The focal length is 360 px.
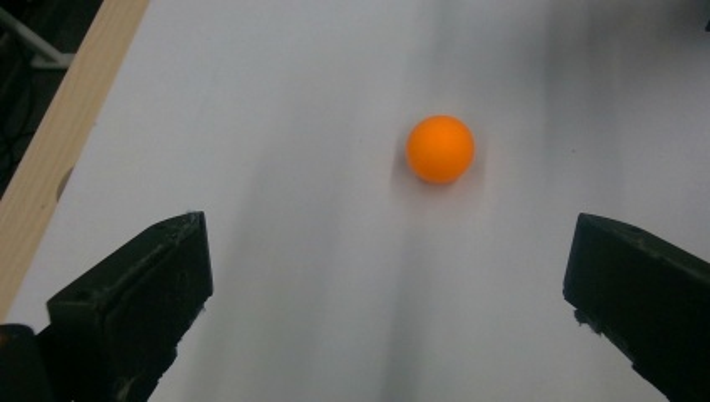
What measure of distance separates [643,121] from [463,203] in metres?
0.122

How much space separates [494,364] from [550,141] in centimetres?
14.0

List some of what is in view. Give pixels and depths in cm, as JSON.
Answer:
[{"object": "ball", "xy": [441, 149], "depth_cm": 20.5}]

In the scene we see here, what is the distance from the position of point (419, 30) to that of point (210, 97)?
17.9 centimetres

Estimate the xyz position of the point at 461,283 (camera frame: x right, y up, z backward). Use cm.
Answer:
(6.2, -4.8, -21.2)

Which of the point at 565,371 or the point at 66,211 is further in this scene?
the point at 66,211

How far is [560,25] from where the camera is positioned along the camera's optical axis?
258 mm

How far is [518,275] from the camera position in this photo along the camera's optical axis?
8.17 inches

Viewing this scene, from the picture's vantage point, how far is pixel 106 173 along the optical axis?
0.979 ft

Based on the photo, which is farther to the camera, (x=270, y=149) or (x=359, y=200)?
(x=270, y=149)

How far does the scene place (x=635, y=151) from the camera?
8.58 inches

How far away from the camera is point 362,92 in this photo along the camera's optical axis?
274 millimetres

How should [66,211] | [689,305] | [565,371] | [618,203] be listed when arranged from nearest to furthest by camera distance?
1. [689,305]
2. [565,371]
3. [618,203]
4. [66,211]

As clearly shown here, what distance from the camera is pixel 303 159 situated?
264 millimetres

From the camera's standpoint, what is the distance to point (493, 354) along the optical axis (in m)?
0.197

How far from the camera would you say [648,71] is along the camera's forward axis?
0.233m

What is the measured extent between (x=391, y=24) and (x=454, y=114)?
0.326 feet

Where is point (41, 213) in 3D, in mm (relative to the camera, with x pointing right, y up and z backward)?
(-282, -11, -323)
